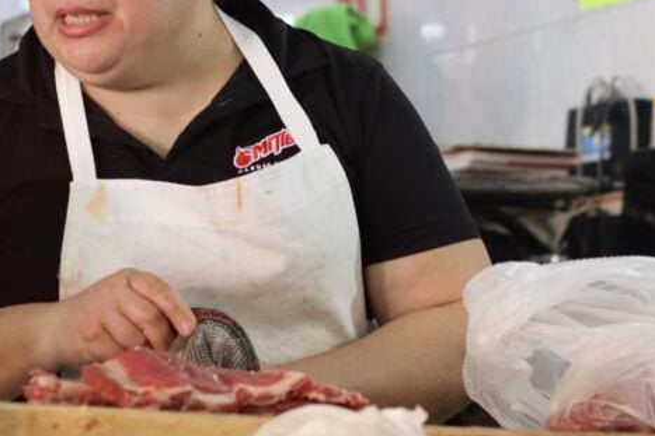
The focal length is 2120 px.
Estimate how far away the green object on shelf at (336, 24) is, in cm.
706.6
